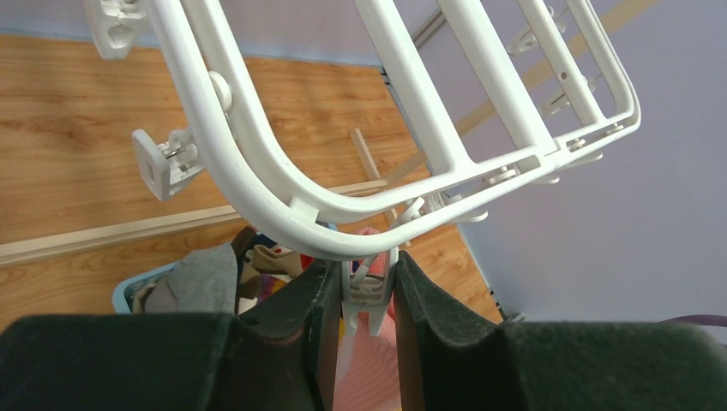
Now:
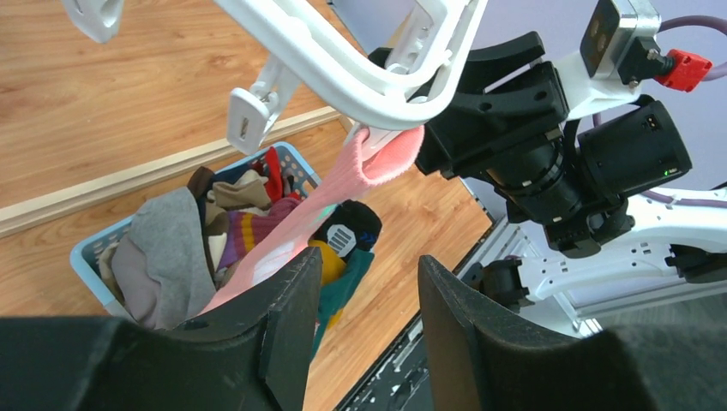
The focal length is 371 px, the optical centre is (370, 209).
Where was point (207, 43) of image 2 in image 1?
[272, 104]
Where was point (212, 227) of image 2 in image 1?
[245, 288]
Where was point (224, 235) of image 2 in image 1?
[255, 299]
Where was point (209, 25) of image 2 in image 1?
[278, 89]
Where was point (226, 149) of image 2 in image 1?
hidden
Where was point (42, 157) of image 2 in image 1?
[109, 188]
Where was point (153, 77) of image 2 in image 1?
hidden
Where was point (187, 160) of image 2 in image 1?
[232, 211]
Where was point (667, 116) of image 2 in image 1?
moved
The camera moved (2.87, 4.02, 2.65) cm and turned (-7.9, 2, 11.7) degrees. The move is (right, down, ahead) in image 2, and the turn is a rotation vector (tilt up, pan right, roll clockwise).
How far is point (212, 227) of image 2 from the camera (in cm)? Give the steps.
Match in image 1: (245, 288)
Lens distortion: small
Without the rotation = (245, 288) rotated by (7.9, -2, -11.7) degrees = (247, 261)
Disparity in x = 247 - 212 = 35 px
Pixels from centre = 247 - 370 = -123 px
Depth = (focal length × move right - pixels from centre × move ahead) / disparity = (371 × 2.87 - (-123) × 2.65) / 35 = (1064.77 - (-325.95)) / 35 = 1390.72 / 35 = 39.7 cm
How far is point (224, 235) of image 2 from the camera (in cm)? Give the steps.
Match in image 1: (255, 299)
Lens distortion: small
Without the rotation = (255, 299) rotated by (7.9, -2, -11.7) degrees = (259, 269)
Disparity in x = 259 - 224 = 35 px
Pixels from centre = 259 - 370 = -111 px
Depth = (focal length × move right - pixels from centre × move ahead) / disparity = (371 × 2.87 - (-111) × 2.65) / 35 = (1064.77 - (-294.15)) / 35 = 1358.92 / 35 = 38.8 cm
